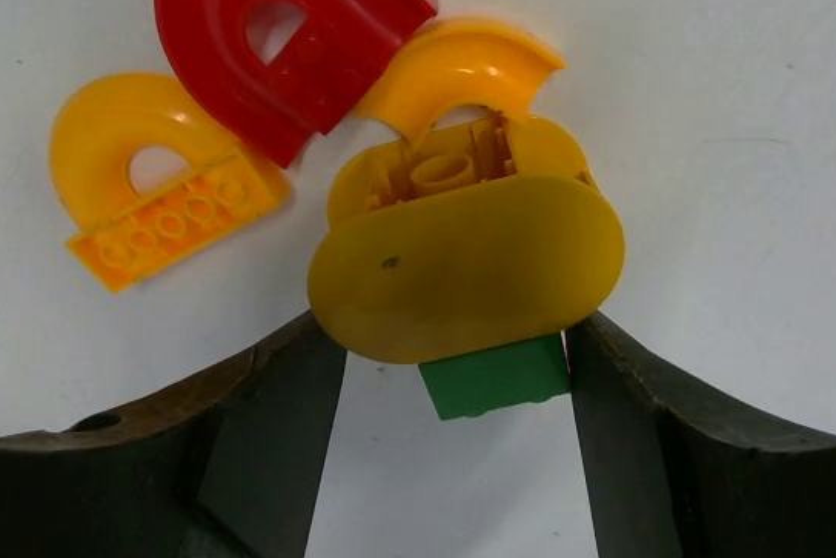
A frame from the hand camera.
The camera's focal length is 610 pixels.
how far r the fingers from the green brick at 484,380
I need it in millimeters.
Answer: Around 23 millimeters, I'd say.
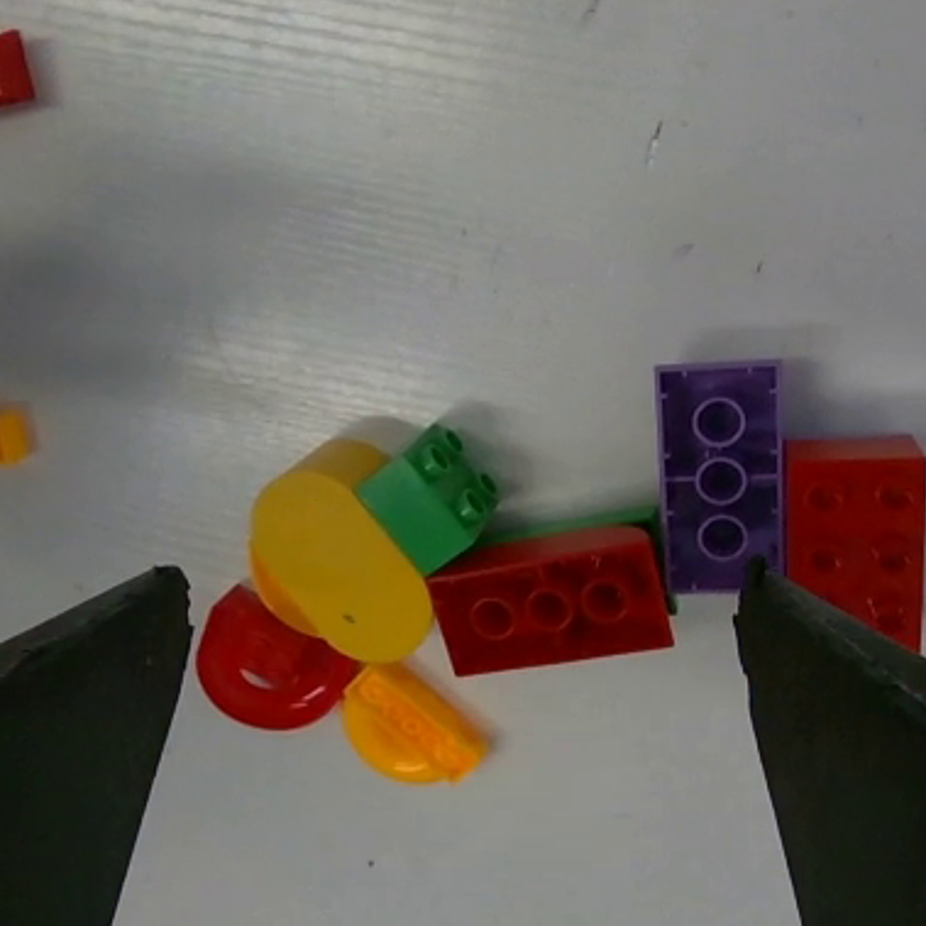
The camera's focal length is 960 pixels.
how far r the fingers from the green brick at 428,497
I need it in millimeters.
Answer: Around 113 millimeters, I'd say.
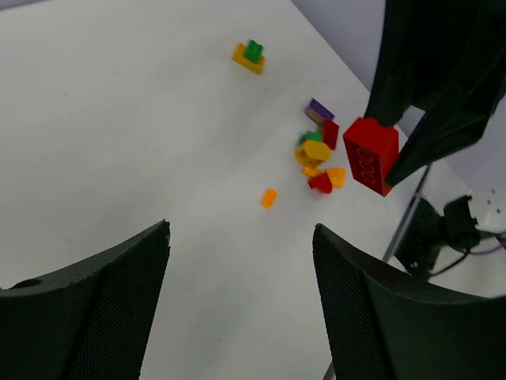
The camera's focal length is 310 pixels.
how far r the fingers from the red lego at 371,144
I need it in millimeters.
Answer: Around 111 millimeters, I'd say.
